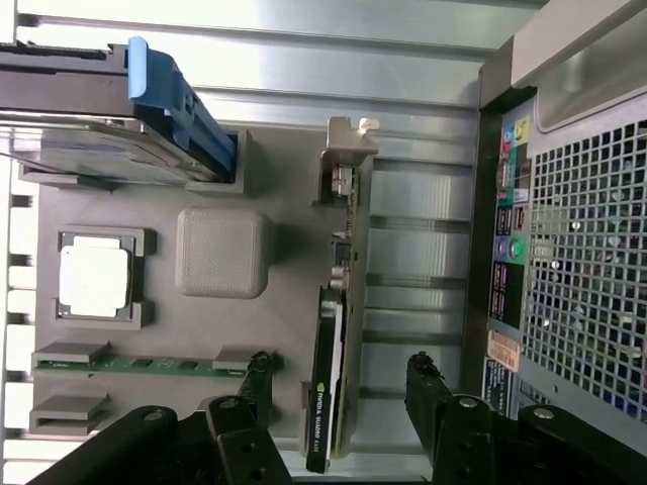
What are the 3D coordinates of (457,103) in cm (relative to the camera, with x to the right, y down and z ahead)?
(9.3, -9.9, 27.3)

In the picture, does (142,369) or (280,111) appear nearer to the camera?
(142,369)

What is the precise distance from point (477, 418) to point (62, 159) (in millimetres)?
196

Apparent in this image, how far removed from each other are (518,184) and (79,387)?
30.9cm

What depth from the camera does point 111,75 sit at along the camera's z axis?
114mm

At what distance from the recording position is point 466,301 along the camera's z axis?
10.31 inches

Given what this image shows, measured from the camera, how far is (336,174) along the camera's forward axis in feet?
0.66

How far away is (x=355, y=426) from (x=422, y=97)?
0.23m

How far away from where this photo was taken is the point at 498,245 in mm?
255

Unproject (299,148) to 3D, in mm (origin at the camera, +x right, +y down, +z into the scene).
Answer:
(-15, -66, 266)

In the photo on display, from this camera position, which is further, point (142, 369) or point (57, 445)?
point (57, 445)

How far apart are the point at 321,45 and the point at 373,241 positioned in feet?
0.45

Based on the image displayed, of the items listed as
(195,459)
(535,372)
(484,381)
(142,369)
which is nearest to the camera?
(195,459)

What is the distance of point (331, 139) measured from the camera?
5.75 inches

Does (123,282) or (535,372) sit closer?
(535,372)

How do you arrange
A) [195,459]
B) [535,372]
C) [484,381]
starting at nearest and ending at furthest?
[195,459] < [535,372] < [484,381]

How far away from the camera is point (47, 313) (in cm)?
25.9

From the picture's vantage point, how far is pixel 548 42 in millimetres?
186

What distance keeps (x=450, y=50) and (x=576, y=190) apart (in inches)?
5.64

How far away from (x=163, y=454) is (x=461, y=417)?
0.230ft

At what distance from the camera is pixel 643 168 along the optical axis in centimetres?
14.6

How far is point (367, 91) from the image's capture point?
0.888ft

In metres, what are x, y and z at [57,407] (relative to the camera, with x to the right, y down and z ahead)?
(-0.167, 0.101, 0.247)
